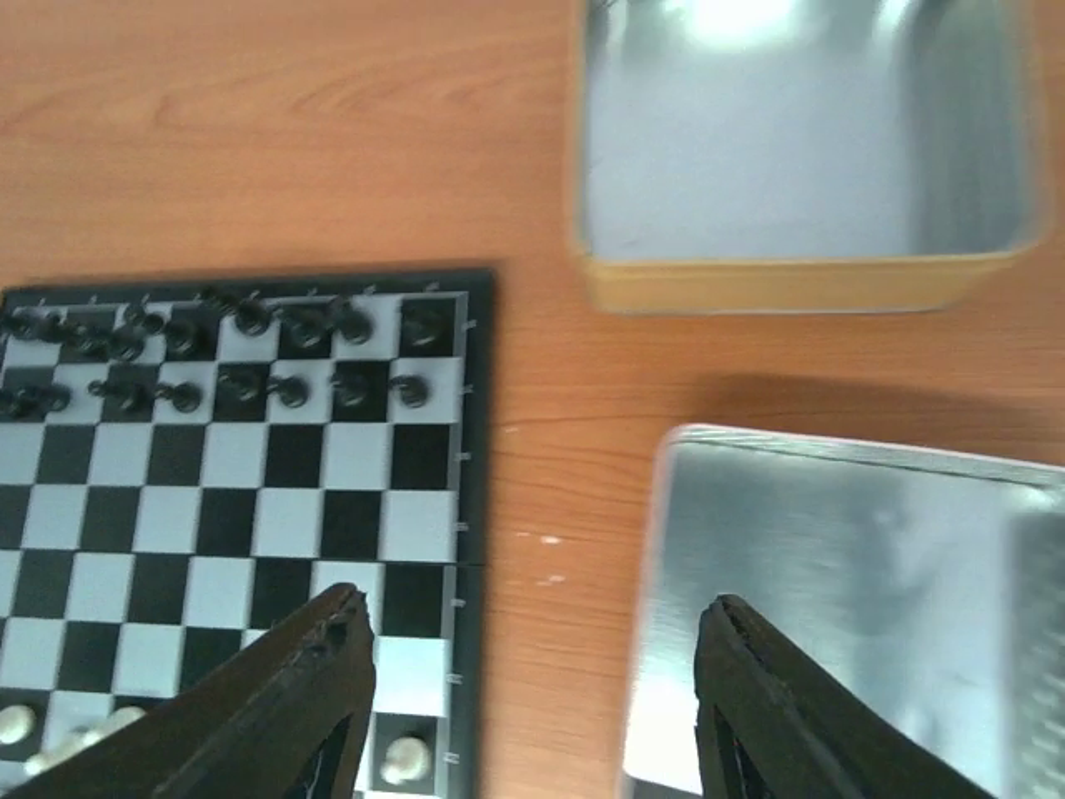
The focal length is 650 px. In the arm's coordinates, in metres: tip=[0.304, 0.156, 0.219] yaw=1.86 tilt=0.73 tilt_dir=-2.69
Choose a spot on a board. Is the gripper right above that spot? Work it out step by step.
Board: at (163, 531)
Going straight down, the gripper lands at: (609, 575)
Error right in the picture ~ -0.213 m
Error up in the picture ~ 0.021 m
Picture right, in the arm's axes = (cos(yaw), sin(yaw)) = (cos(1.86), sin(1.86)) = (-0.285, 0.958)
Picture up, in the arm's axes = (-sin(yaw), cos(yaw)) = (-0.958, -0.285)
Move = error right * picture right + error up * picture up = -0.213 * (-0.285, 0.958) + 0.021 * (-0.958, -0.285) = (0.041, -0.210) m
Goal = tip + move = (0.304, 0.156) + (0.041, -0.210) = (0.345, -0.054) m
Length of the move = sqrt(0.041**2 + (-0.210)**2) = 0.214 m
Lined up (within 0.02 m)? 0.214 >= 0.02, so no
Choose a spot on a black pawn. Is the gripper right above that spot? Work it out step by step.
Black pawn: at (411, 387)
Going straight down, the gripper lands at: (609, 575)
Error right in the picture ~ -0.088 m
Error up in the picture ~ 0.087 m
Picture right, in the arm's axes = (cos(yaw), sin(yaw)) = (cos(1.86), sin(1.86)) = (-0.285, 0.958)
Picture up, in the arm's axes = (-sin(yaw), cos(yaw)) = (-0.958, -0.285)
Move = error right * picture right + error up * picture up = -0.088 * (-0.285, 0.958) + 0.087 * (-0.958, -0.285) = (-0.058, -0.109) m
Goal = tip + move = (0.304, 0.156) + (-0.058, -0.109) = (0.246, 0.047) m
Length of the move = sqrt((-0.058)**2 + (-0.109)**2) = 0.123 m
Lined up (within 0.02 m)? 0.123 >= 0.02, so no
